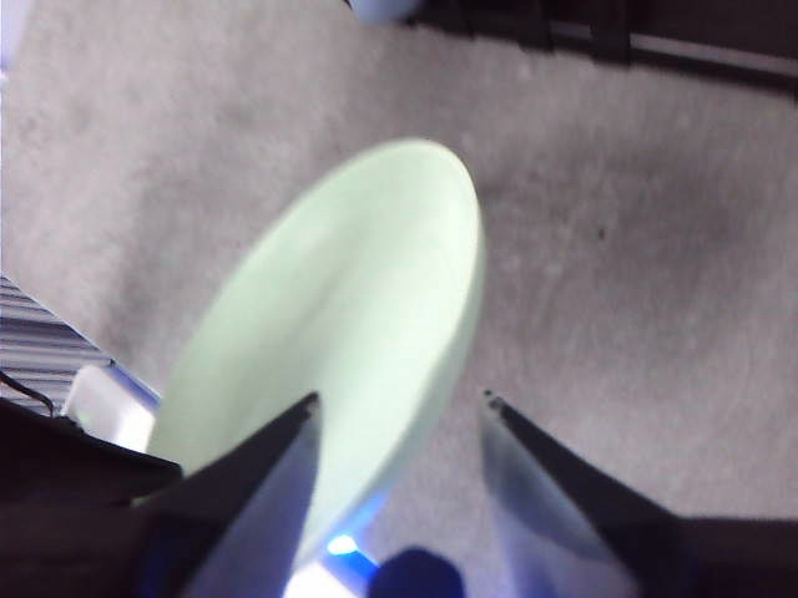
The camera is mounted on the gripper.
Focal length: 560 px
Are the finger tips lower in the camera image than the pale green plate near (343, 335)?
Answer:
yes
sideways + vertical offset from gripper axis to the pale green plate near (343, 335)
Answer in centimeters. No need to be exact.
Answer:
4 to the left, 6 down
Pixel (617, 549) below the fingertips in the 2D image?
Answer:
yes
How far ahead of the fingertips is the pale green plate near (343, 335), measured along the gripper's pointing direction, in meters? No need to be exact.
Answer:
0.17
